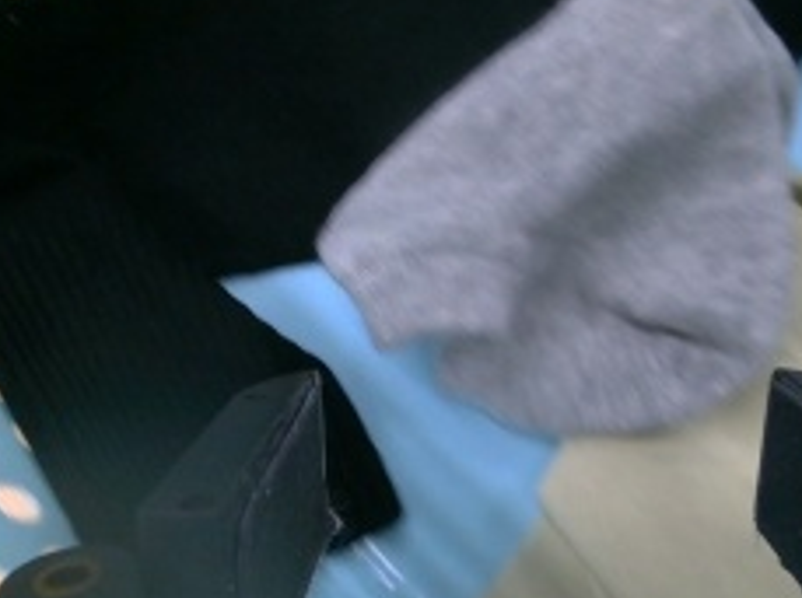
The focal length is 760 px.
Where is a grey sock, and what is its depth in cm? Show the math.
Position in the image: (555, 232)
Edges: (443, 369), (793, 68)
Size in pixels = sqrt((793 - 443)^2 + (369 - 68)^2) = 462 px
True size ≈ 8.4 cm
Distance = focal length * true size / size in pixels = 760 * 8.4 / 462 = 13.8 cm
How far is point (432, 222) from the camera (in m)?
0.134
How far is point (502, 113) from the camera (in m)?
0.131
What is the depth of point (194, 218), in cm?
17.7
